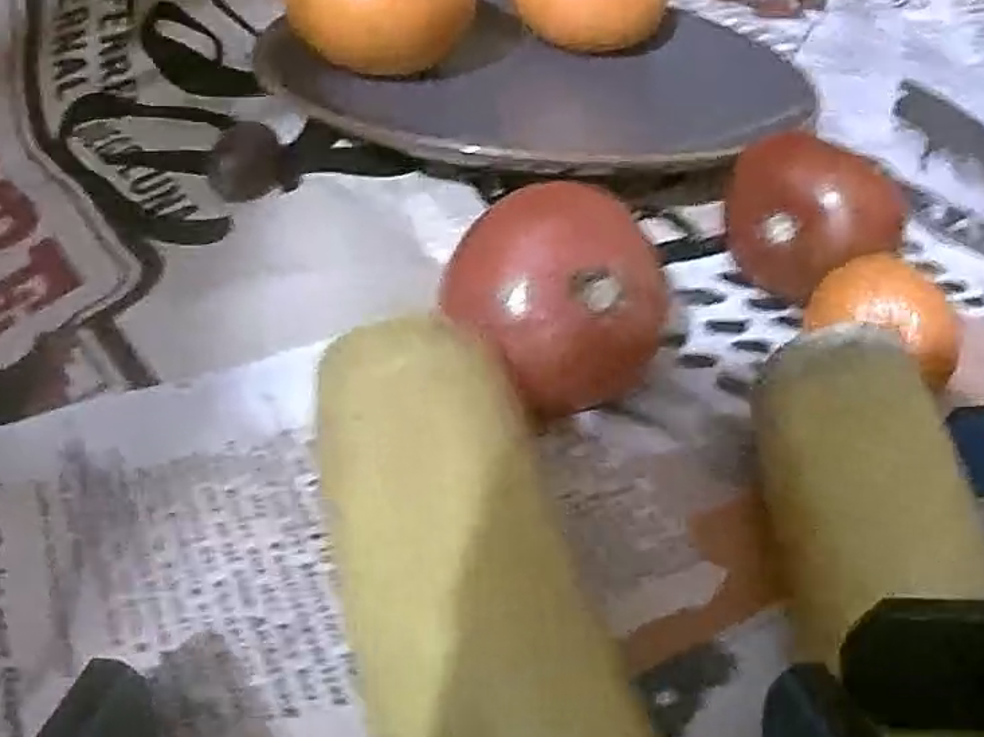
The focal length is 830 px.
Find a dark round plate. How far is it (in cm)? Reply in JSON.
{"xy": [701, 91], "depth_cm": 27.7}
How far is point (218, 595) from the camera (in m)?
0.135
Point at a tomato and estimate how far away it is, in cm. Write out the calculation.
Location: (560, 279)
Edge pixels: (490, 209), (641, 379)
Apparent size = √((641 - 490)² + (379 - 209)²) = 227 px
True size ≈ 4.5 cm
Depth = focal length · true size / apparent size = 830 · 4.5 / 227 = 16.5 cm
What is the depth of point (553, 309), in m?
0.150
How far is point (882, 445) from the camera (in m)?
0.127
